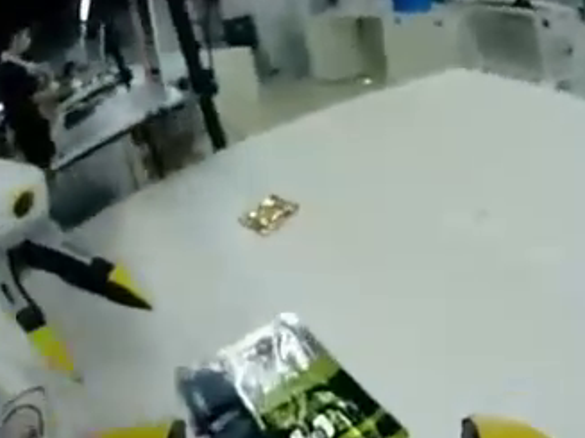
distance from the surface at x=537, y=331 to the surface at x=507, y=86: 72.8 cm.
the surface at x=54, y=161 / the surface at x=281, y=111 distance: 269.9 cm.
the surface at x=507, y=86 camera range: 76.3 cm.
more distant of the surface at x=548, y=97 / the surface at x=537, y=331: The surface at x=548, y=97.
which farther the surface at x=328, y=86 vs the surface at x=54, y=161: The surface at x=328, y=86.
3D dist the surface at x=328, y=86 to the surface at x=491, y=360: 356.0 cm.
